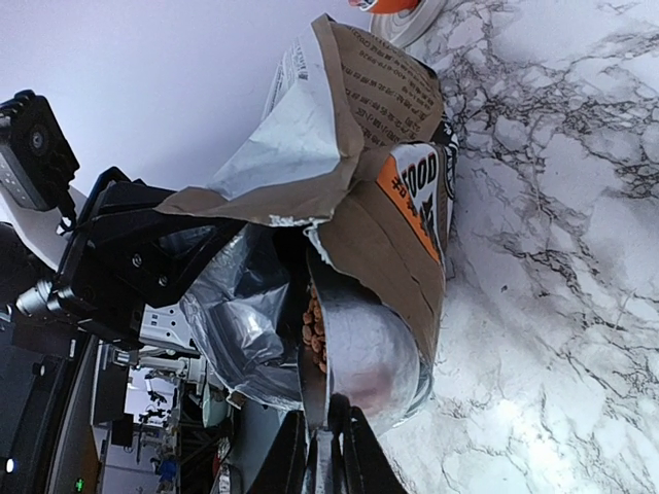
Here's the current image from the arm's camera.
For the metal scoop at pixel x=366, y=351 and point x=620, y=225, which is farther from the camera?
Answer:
Point x=620, y=225.
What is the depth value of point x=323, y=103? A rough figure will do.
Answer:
About 15cm.
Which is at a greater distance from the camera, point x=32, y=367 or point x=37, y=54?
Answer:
Point x=32, y=367.
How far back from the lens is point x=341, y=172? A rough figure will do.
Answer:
About 14cm.
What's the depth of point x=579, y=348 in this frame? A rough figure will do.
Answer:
About 15cm.
